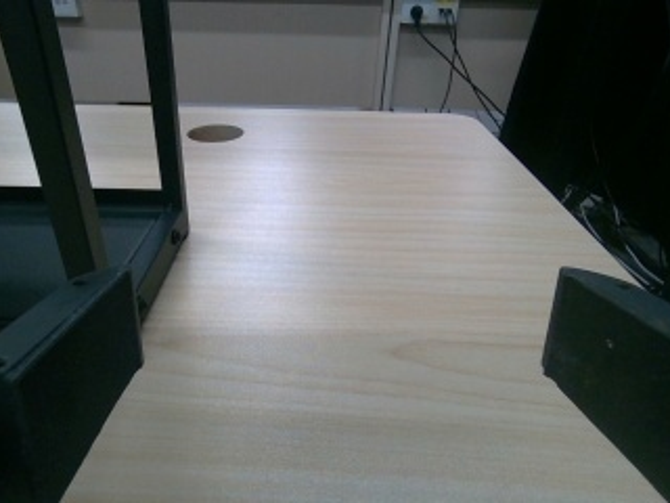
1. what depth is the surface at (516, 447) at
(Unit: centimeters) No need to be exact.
16 cm
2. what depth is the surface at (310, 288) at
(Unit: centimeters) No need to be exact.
23 cm
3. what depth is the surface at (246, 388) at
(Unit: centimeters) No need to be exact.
17 cm
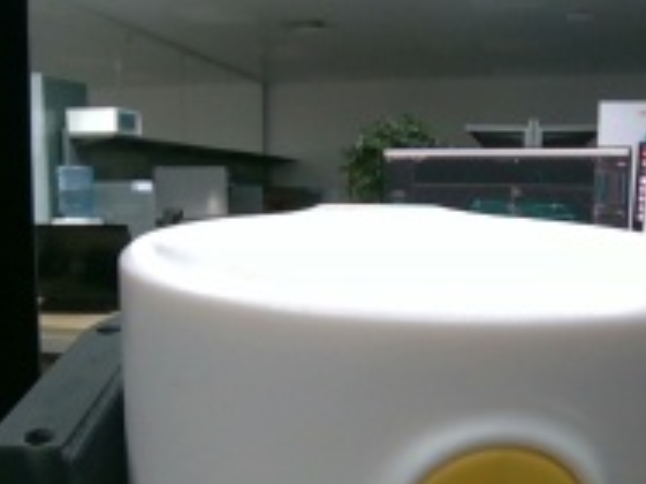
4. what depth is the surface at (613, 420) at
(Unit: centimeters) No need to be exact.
6 cm
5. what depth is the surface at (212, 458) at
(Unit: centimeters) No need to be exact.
6 cm
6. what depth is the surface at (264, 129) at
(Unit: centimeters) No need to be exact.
517 cm
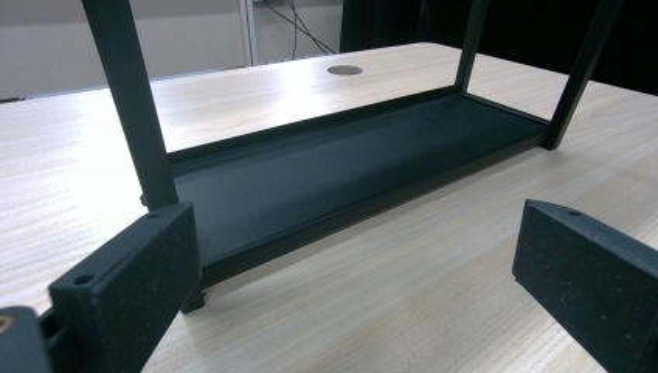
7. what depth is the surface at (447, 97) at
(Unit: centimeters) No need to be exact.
35 cm
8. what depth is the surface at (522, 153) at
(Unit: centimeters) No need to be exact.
27 cm
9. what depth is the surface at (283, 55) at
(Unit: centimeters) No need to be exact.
158 cm
